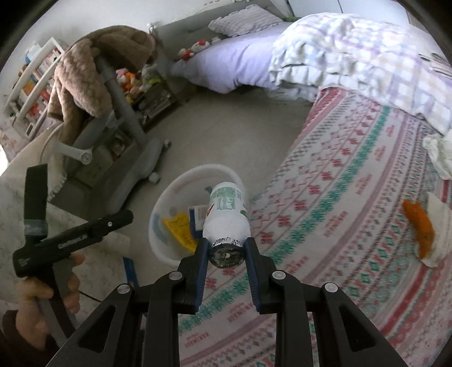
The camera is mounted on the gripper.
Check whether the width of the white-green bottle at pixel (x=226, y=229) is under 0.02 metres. No
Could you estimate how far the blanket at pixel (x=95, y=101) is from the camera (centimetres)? 46.8 centimetres
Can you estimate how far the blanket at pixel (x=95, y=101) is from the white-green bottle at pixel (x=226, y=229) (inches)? 30.0 inches
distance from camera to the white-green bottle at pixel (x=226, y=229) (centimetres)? 11.9 centimetres
